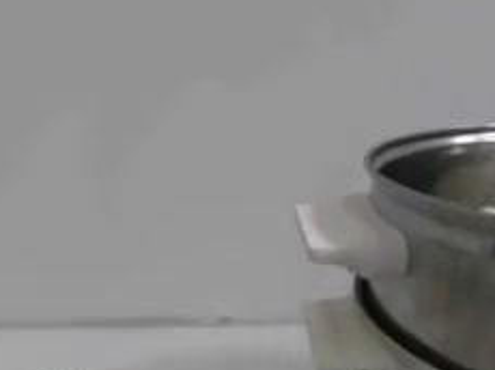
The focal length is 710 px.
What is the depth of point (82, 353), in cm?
64.9
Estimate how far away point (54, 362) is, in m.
0.637
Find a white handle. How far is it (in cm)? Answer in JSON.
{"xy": [354, 242], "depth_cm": 32.6}
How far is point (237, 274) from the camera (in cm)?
69.1
